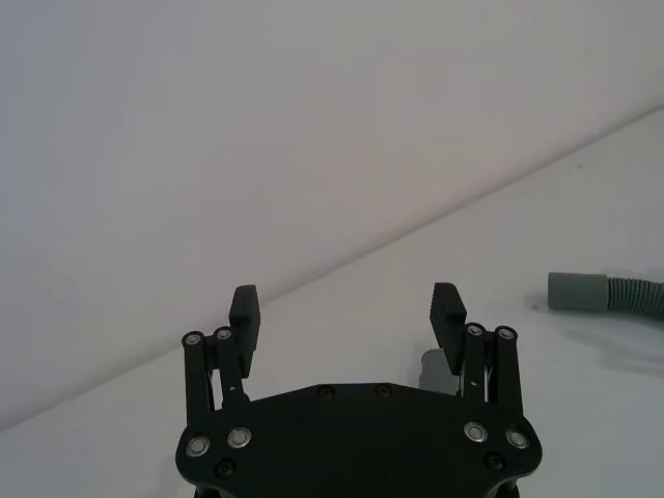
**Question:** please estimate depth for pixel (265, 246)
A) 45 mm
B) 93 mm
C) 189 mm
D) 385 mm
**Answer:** D)

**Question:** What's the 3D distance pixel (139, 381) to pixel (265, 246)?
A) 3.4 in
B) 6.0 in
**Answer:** B)

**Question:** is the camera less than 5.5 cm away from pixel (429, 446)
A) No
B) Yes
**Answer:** A)

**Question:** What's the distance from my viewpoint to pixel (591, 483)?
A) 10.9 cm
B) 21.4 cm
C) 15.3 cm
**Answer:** B)

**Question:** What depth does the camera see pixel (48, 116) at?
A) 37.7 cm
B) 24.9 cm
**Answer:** B)

